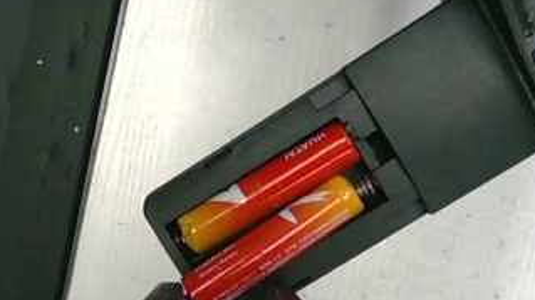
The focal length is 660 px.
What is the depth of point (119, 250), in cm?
30.7
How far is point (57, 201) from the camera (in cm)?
30.6
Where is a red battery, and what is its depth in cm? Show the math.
Position in the image: (326, 155)
Opposite edges: (181, 239), (350, 139)
Span in pixels = sqrt((350 - 181)**2 + (239 - 139)**2) = 196 px
True span ~ 4.3 cm
Depth = focal length * true span / span in pixels = 660 * 4.3 / 196 = 14.5 cm
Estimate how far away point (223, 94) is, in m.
0.302
